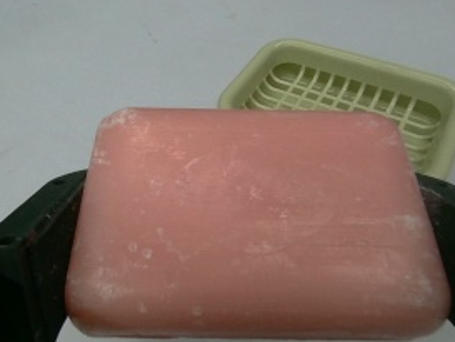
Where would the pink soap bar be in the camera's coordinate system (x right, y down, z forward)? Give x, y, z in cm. (0.8, 1.1, 7.1)
